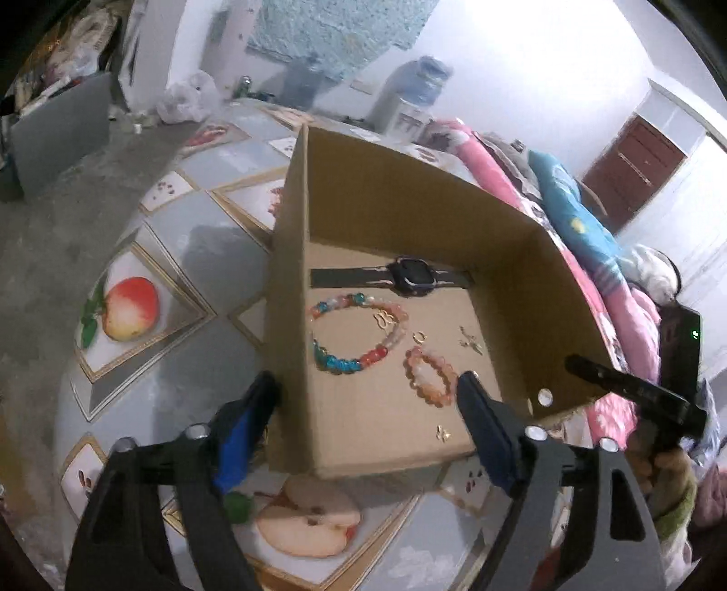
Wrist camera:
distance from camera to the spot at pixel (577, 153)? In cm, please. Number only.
184.0
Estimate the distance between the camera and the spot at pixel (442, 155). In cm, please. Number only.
57.6
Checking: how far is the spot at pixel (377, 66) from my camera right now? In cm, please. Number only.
142.0
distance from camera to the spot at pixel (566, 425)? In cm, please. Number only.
27.2
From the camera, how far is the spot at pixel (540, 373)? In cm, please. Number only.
26.9
